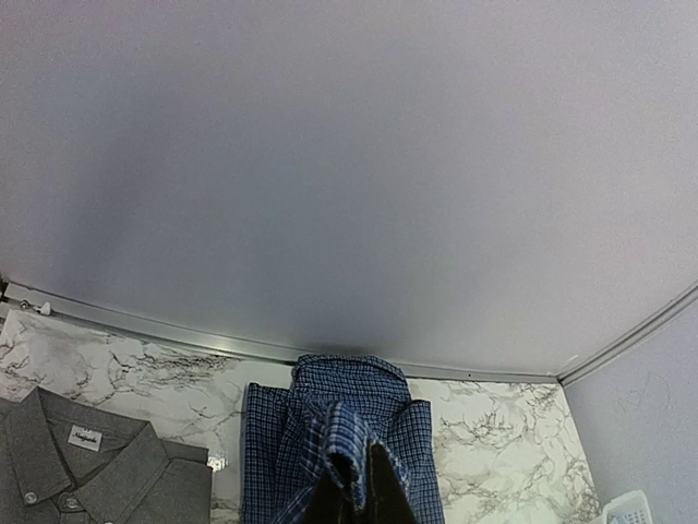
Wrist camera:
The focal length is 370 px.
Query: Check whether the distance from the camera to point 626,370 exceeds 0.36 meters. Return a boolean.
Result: True
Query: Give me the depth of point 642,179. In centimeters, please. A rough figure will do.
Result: 34 centimeters.
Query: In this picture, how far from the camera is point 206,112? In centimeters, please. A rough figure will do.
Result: 24 centimeters.
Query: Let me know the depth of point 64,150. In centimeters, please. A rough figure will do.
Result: 23 centimeters.
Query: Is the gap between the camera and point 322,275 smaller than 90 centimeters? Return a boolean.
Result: True
